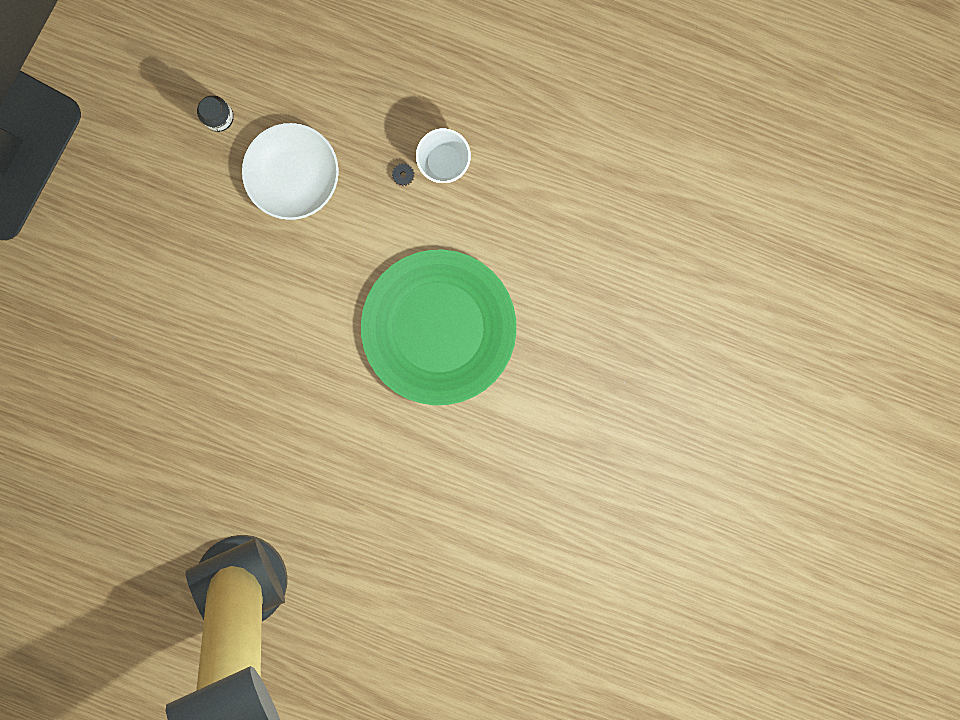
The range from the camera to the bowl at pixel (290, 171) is 340 cm.
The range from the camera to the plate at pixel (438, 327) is 340 cm.
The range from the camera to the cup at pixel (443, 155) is 340 cm.
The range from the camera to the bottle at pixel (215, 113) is 329 cm.
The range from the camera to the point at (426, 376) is 339 cm.
